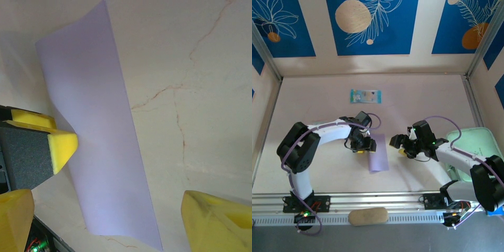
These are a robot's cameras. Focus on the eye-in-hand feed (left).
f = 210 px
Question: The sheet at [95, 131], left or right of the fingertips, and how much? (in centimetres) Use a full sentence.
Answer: Measured left/right from the fingertips, the sheet at [95, 131] sits 1.1 centimeters to the left.

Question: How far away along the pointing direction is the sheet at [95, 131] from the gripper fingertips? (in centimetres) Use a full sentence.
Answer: For the fingertips to be even with the sheet at [95, 131], the arm must advance 9.9 centimeters.

